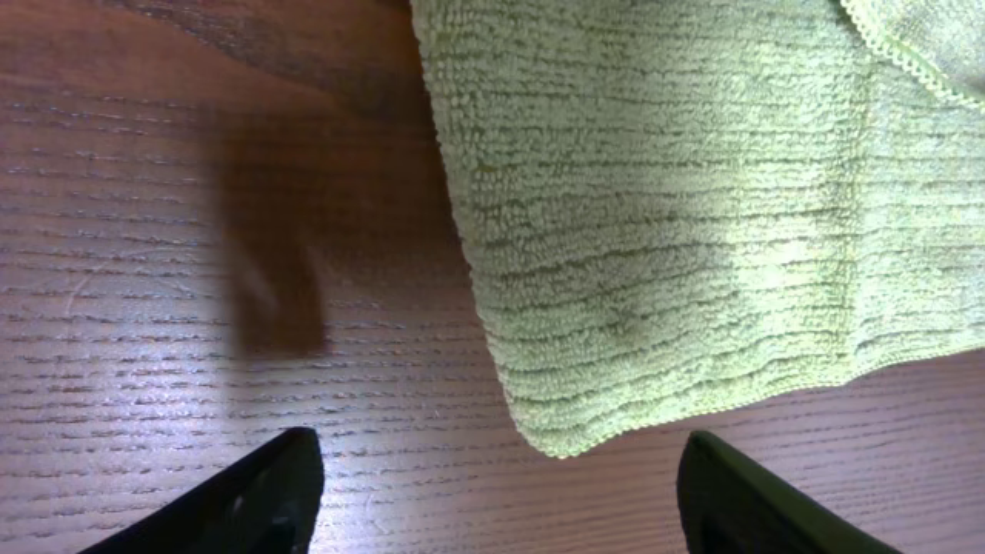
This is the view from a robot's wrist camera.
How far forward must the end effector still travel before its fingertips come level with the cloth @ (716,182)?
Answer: The forward offset of the cloth @ (716,182) from the gripper's fingertips along the tool axis is 0.063 meters.
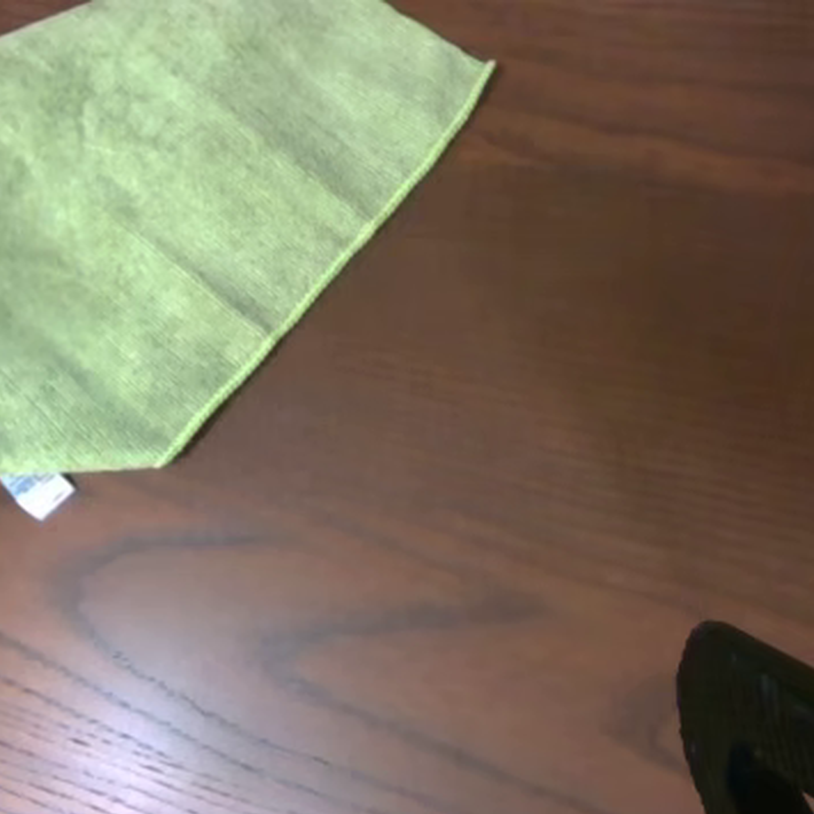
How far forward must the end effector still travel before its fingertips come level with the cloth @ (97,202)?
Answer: The forward offset of the cloth @ (97,202) from the gripper's fingertips along the tool axis is 0.288 meters.
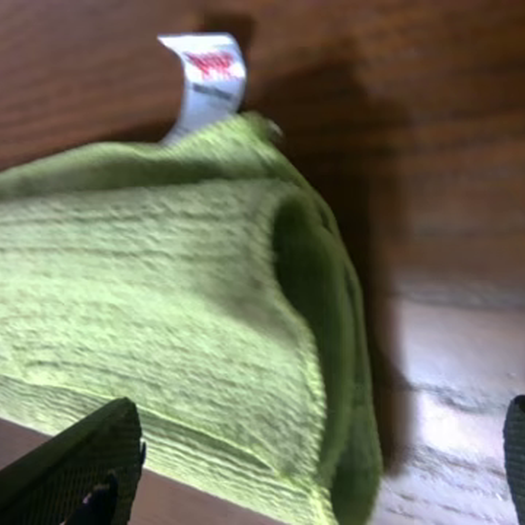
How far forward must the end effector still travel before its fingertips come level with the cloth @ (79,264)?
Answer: The forward offset of the cloth @ (79,264) from the gripper's fingertips along the tool axis is 0.060 meters.
